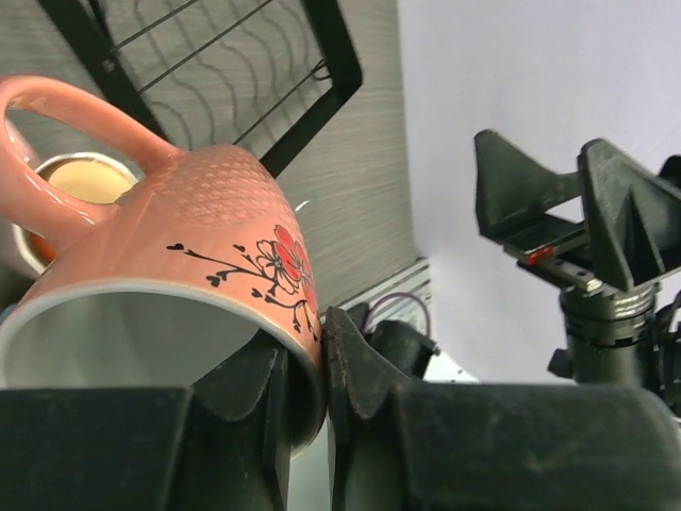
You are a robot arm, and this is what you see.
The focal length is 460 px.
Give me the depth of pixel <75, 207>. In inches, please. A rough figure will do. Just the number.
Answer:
4
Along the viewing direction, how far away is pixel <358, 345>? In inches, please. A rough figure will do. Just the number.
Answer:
4
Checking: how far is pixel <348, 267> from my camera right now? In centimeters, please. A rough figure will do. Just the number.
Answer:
68
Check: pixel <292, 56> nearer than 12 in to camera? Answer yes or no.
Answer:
no
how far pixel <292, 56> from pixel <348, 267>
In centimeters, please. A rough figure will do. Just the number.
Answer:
30
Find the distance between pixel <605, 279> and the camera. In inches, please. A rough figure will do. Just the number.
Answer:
10
